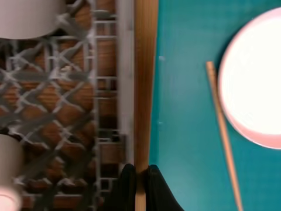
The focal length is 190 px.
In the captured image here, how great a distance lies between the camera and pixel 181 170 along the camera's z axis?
0.941ft

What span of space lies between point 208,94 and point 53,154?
234mm

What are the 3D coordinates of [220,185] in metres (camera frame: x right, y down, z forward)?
(0.123, 0.124, 0.290)

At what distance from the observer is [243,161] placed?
28.5 centimetres

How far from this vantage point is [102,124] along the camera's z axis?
271mm

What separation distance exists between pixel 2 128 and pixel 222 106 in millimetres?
303

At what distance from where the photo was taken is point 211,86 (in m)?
0.27

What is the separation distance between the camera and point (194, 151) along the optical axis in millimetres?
283

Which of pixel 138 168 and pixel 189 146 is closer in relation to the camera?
pixel 138 168

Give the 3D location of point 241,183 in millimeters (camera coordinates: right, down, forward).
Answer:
(155, 119, 289)

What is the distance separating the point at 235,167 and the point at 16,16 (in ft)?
1.09

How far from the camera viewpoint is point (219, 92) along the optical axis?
0.27 meters

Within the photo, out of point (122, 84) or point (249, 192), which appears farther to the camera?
point (249, 192)

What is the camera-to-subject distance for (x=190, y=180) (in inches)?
11.37

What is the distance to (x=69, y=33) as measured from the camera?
0.22 metres

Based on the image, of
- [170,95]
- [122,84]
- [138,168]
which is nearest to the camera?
[138,168]

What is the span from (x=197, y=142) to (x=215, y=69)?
0.11m

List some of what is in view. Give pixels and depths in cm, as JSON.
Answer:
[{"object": "pale bowl", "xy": [11, 17], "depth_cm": 17.6}]
